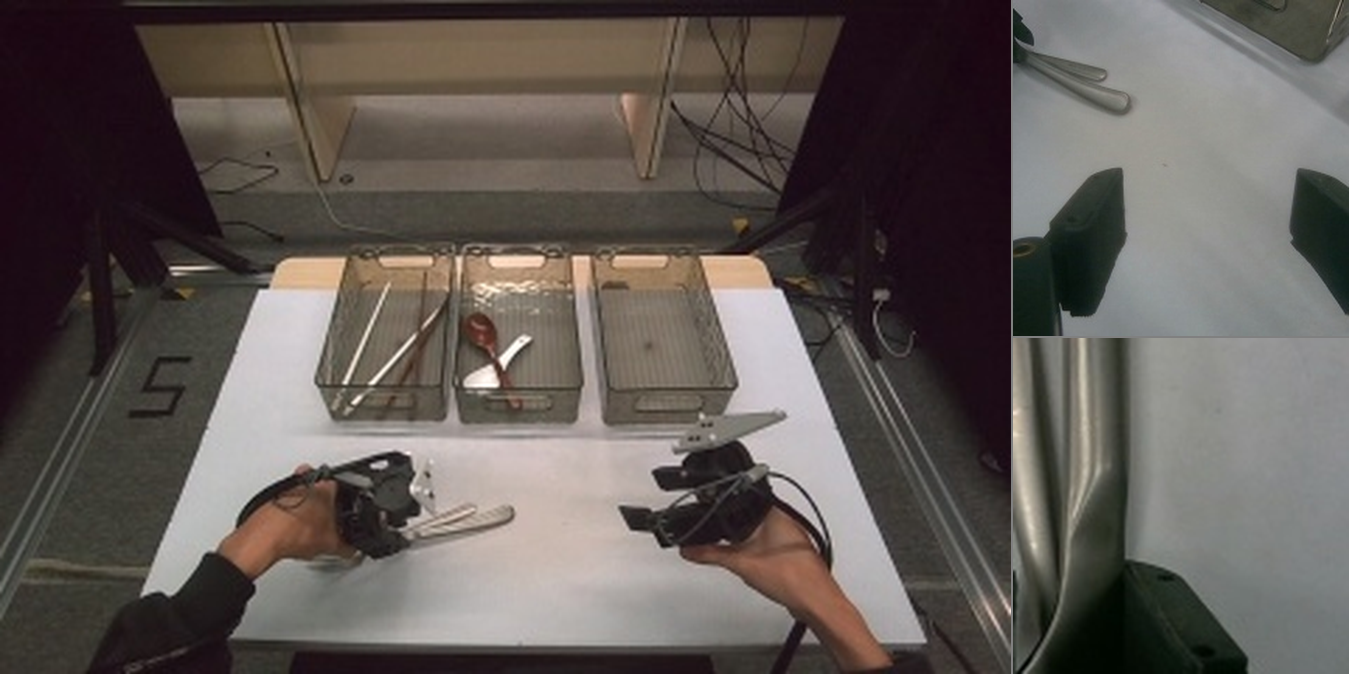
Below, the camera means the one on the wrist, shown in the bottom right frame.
Along the camera's viewing axis, how much farther is pixel x=1167, y=448 than pixel x=1019, y=382, in cm? Number only.

2.1

Is the serrated knife @ x=1093, y=407 in front of pixel x=1205, y=645, as seen from the camera?

no

Given pixel x=1183, y=495 and pixel x=1019, y=385, return the one farther from the camera.

pixel x=1183, y=495

Which one is closer to the lens, pixel x=1290, y=382 or pixel x=1085, y=601, in this image?

pixel x=1085, y=601

From the serrated knife @ x=1093, y=407, how far is pixel x=1019, y=382, in cm? Number only.

1.3

